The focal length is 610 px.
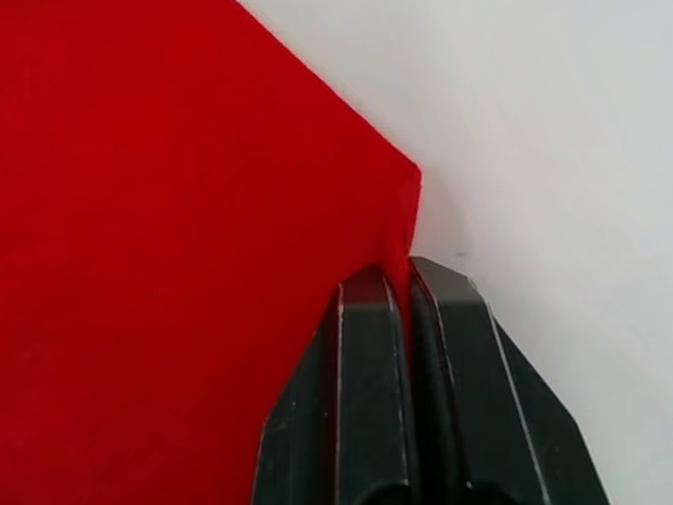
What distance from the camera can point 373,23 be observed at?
0.379ft

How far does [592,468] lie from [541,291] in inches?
1.70

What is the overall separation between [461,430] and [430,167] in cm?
5.8

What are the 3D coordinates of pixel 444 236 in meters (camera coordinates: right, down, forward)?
(0.019, -0.003, 0.105)

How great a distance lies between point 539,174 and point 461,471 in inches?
2.40

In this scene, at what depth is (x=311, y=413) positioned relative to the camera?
0.065 meters

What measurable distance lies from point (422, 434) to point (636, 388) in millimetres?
46

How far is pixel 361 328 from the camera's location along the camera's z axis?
0.071 m

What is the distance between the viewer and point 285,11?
0.121m

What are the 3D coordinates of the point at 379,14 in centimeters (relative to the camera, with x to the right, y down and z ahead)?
(0.8, -4.7, 11.5)

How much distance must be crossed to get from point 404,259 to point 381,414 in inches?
1.12

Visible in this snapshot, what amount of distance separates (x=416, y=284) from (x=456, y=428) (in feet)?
0.080

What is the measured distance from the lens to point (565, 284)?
9.9cm

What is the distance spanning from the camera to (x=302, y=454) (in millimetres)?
62

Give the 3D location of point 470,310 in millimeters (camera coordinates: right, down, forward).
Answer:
(16, 7, 72)

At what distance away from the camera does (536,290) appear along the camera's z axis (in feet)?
0.329

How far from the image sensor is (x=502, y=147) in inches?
4.15

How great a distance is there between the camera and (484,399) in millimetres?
63
